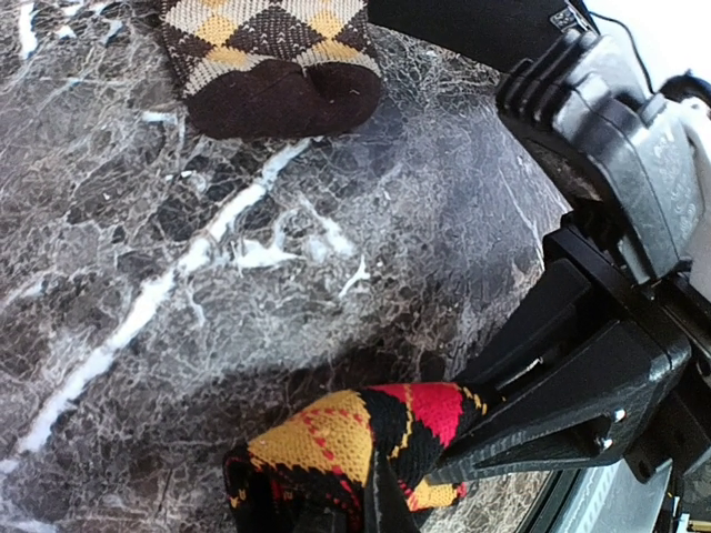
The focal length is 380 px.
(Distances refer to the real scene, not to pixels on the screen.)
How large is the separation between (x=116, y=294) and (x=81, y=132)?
4.9 centimetres

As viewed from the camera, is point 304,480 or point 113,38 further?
point 113,38

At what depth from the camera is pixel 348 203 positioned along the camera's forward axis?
0.454ft

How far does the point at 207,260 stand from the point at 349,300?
0.166 feet

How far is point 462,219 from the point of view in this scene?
0.175 m

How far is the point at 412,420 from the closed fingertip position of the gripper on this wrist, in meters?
0.021

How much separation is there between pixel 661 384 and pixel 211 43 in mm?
175

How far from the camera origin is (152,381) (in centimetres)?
9.2

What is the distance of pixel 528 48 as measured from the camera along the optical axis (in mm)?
202

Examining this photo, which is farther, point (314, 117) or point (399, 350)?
point (399, 350)

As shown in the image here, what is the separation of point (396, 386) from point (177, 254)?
7.3cm

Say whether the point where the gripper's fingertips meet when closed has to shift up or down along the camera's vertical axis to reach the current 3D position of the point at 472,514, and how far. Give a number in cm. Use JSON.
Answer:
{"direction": "down", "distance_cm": 6.6}

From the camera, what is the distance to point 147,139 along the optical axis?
100 mm

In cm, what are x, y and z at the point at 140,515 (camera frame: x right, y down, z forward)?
(-5.8, 7.0, 8.1)

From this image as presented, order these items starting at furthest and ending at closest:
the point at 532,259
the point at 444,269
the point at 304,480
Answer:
1. the point at 532,259
2. the point at 444,269
3. the point at 304,480

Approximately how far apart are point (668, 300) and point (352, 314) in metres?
0.108

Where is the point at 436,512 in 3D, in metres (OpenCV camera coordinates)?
(0.039, 0.106, 0.139)

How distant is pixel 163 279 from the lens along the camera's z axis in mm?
98

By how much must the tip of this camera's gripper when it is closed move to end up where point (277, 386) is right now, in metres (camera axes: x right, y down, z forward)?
(-0.024, -0.017, 0.020)

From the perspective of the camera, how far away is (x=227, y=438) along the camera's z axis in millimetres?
100

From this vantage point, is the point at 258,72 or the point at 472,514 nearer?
the point at 258,72

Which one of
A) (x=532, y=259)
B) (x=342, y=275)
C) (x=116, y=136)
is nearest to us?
(x=116, y=136)

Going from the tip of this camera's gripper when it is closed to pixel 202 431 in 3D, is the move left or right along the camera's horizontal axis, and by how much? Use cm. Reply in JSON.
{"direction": "left", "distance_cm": 4.3}

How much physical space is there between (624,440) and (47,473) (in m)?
0.177

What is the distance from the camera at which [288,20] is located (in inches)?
4.65

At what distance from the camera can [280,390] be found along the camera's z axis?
11.2 centimetres

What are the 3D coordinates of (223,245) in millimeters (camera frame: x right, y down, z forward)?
(-36, -6, 110)
